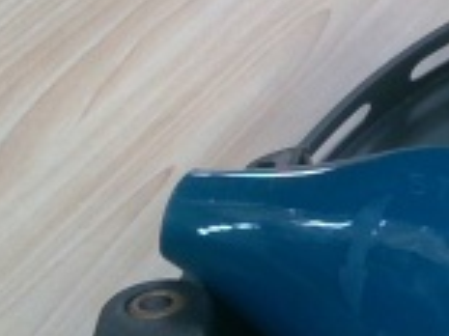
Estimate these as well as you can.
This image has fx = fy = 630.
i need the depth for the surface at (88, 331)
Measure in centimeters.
25.2
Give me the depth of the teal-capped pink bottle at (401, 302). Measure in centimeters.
7.0
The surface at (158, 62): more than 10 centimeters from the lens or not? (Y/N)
Y
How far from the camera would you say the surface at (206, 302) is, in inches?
3.1
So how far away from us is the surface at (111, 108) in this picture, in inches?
11.3
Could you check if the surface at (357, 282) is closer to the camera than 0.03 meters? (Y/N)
N
